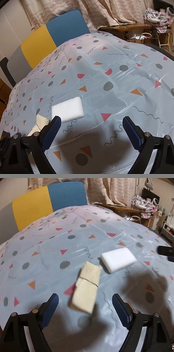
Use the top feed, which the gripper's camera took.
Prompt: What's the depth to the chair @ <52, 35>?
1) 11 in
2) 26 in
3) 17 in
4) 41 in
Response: 2)

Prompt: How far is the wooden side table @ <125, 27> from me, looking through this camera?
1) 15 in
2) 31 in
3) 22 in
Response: 3)

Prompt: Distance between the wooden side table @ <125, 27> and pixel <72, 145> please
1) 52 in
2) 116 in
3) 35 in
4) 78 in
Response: 3)

